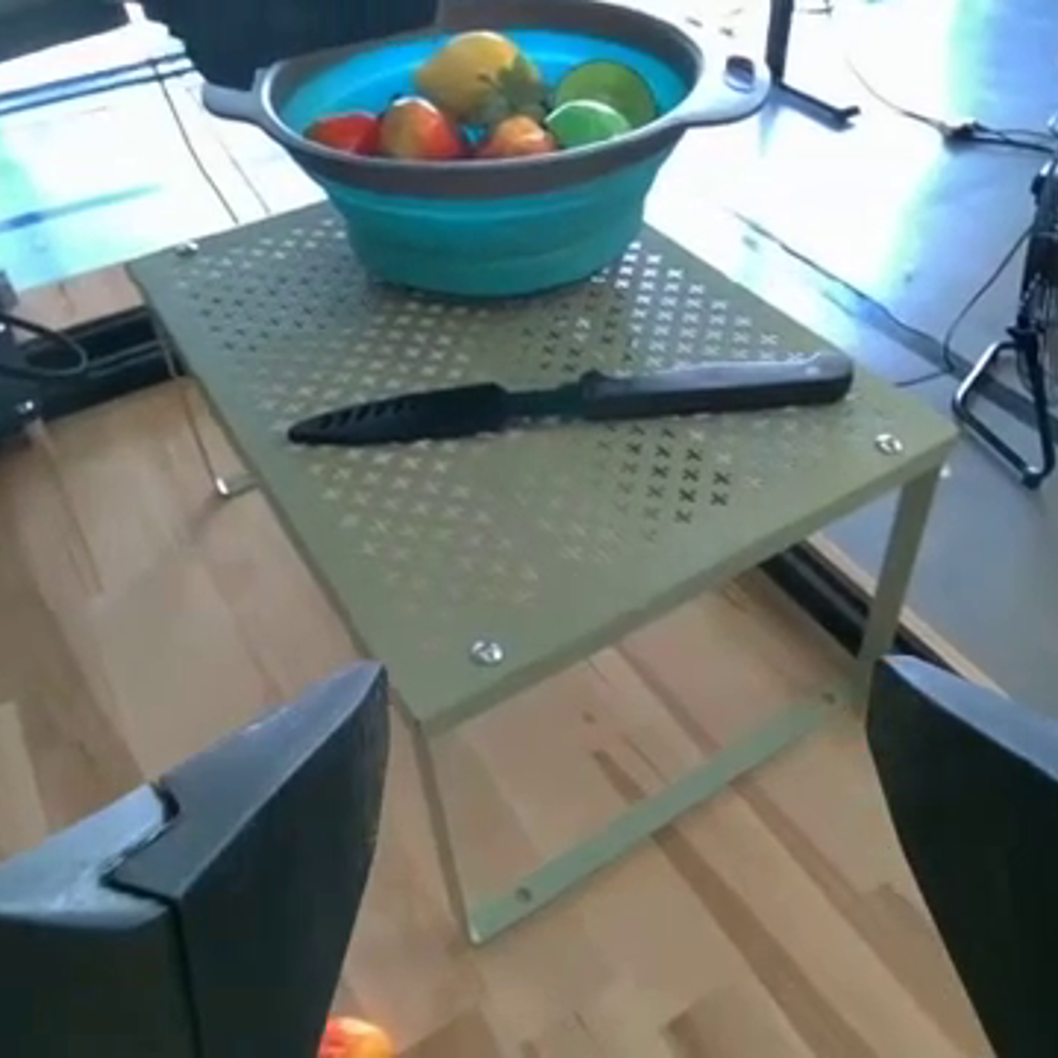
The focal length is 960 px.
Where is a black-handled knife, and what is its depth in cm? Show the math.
Location: (777, 383)
Endpoints: (294, 425), (850, 375)
Size in the image = √((850 - 294)² + (425 - 375)²) = 558 px
Physical size ≈ 21.3 cm
Distance from the camera = focal length · physical size / size in the image = 960 · 21.3 / 558 = 36.6 cm
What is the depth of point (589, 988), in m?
0.36
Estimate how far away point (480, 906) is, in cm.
38.3
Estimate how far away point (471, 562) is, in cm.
31.6
